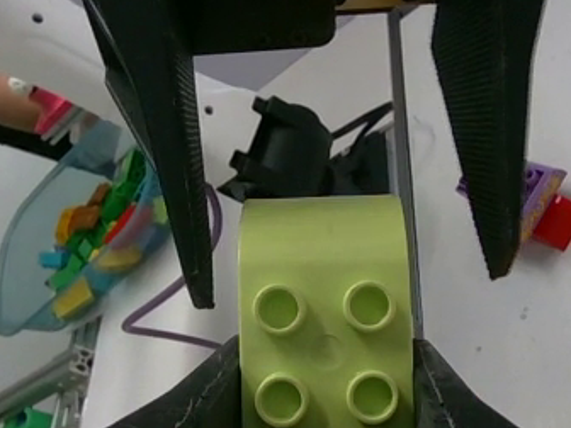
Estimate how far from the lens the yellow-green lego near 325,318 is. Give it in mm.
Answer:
121
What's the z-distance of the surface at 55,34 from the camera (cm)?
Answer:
45.0
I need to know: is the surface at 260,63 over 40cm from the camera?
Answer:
yep
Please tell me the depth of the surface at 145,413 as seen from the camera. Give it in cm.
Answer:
9.7
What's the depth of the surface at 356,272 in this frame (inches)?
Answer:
4.8
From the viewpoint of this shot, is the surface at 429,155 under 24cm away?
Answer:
nope
